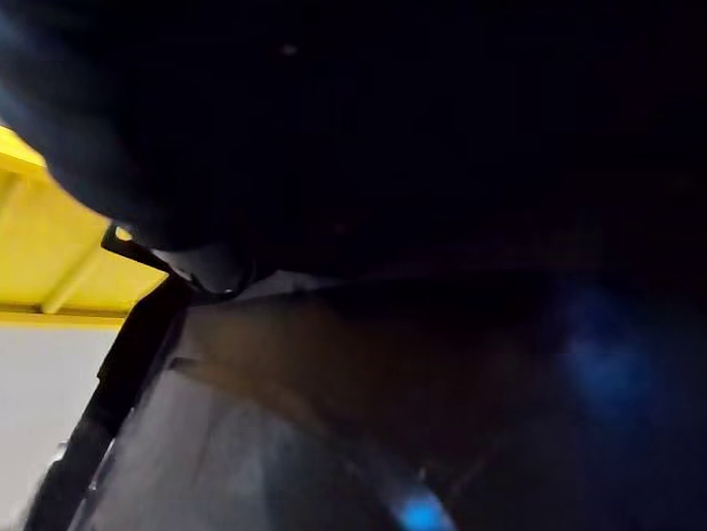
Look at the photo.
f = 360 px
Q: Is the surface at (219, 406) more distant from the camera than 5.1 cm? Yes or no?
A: yes
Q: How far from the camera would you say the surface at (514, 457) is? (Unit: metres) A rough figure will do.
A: 0.07 m
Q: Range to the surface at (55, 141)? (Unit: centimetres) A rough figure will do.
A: 8 cm
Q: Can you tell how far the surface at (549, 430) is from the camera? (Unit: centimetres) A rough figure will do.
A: 7 cm
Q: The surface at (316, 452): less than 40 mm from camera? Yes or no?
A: no
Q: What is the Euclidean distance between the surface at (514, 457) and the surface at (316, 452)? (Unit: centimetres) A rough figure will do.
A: 5 cm
